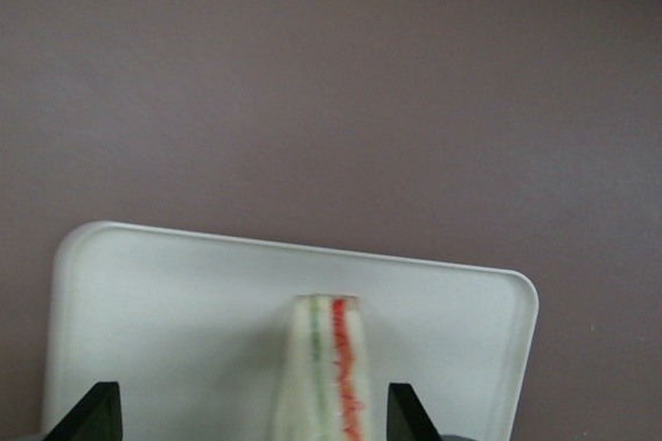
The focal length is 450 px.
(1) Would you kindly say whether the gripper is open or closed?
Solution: It is open.
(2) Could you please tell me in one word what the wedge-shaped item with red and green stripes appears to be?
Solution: Sandwich
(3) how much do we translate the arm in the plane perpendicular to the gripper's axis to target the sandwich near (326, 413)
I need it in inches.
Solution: right by 1.5 inches / down by 3.5 inches
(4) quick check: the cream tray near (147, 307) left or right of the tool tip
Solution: left
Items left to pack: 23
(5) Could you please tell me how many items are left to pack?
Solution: 23 items
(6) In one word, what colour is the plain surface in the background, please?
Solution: Brown
